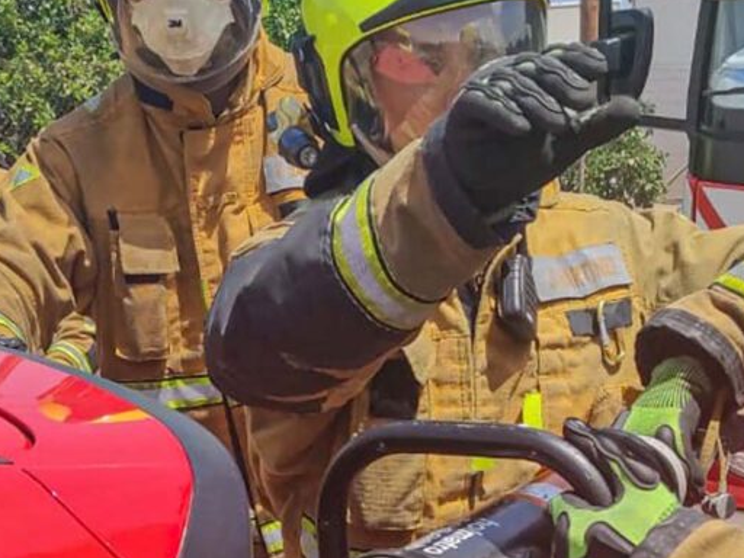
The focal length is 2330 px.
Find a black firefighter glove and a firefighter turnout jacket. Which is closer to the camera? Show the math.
Black firefighter glove: pixel (519, 137), depth ≈ 232.1 cm
Firefighter turnout jacket: pixel (441, 361), depth ≈ 259.3 cm
Comparison: 232.1 < 259.3
Answer: black firefighter glove
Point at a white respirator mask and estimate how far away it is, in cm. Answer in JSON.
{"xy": [182, 23], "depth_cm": 373.9}
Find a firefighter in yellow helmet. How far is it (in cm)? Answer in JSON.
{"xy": [457, 343], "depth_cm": 260.2}
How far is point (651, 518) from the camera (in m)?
1.958
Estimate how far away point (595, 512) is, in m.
1.958
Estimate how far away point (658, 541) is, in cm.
193.1
